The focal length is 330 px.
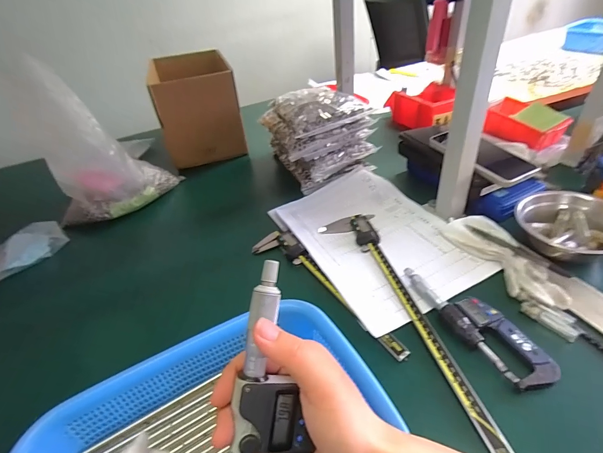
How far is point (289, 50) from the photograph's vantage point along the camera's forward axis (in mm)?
1526

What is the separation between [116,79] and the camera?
100.1 centimetres

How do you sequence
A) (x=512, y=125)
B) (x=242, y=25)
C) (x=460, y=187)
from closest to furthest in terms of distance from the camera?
(x=460, y=187) → (x=512, y=125) → (x=242, y=25)

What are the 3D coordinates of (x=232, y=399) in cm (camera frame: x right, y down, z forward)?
(-4.3, 10.7, 20.6)

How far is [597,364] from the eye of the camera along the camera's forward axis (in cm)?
33.6

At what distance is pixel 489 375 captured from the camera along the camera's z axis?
349 millimetres

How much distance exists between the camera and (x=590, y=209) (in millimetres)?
443

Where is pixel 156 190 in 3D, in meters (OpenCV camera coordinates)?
(-0.286, -0.072, 0.657)

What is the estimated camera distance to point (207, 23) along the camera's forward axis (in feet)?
4.408

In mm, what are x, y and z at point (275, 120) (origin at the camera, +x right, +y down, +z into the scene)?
(-50, -209, 658)

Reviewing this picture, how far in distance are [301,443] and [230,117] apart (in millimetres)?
657

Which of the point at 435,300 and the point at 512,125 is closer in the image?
the point at 435,300

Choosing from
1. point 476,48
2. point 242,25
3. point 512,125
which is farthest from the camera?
point 242,25

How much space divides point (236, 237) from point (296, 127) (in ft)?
1.120

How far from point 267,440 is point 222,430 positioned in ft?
0.090

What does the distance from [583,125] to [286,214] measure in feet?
1.715

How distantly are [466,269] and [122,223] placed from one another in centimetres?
60.6

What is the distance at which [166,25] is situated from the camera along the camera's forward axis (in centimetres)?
125.7

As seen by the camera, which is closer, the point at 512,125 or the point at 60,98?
the point at 60,98

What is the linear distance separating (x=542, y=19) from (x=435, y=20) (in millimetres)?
1718

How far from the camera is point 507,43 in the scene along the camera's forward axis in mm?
1244

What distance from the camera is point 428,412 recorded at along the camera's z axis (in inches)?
12.63

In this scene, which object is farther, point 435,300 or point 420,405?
point 435,300
